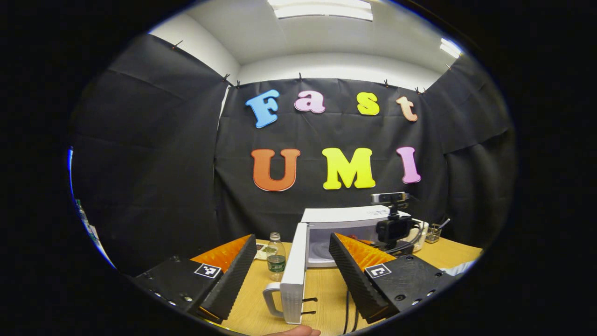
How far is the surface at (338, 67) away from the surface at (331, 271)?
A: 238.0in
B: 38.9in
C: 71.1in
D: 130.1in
C: 71.1in
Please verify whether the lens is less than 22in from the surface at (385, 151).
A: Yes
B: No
B: No
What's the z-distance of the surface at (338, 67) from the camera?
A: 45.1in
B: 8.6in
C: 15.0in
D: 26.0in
A: 45.1in
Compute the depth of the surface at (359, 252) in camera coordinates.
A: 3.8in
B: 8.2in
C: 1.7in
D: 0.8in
A: 3.8in
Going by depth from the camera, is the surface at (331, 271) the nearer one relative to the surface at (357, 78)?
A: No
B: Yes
B: Yes
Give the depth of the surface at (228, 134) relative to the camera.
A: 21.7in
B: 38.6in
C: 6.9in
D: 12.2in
B: 38.6in
